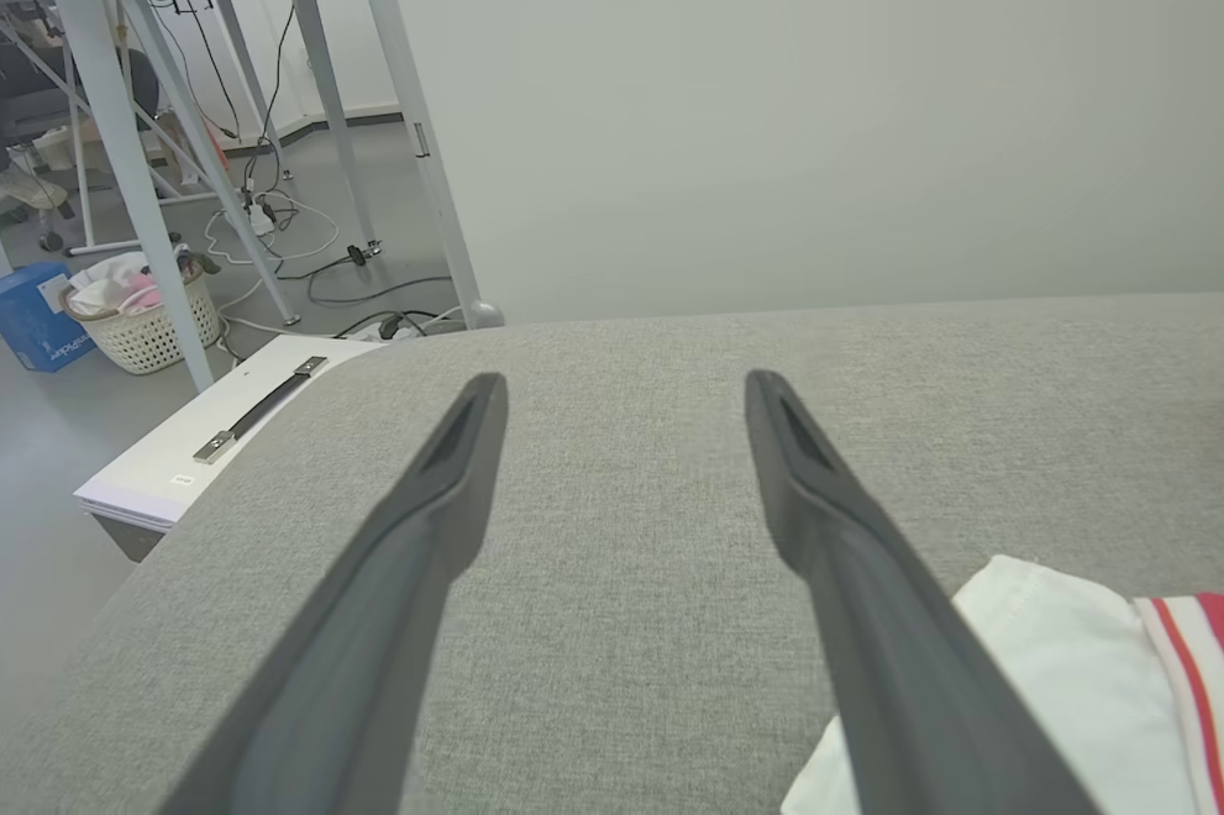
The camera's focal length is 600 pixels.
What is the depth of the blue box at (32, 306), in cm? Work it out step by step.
Real size: about 21.4 cm
Edges: (16, 272), (61, 367)
Size in pixels = sqrt((61 - 16)^2 + (367 - 272)^2) = 105 px
Depth = focal length * real size / size in pixels = 600 * 21.4 / 105 = 122.3 cm
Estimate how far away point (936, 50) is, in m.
0.487
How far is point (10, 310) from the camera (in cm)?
119.1
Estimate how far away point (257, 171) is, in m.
2.406
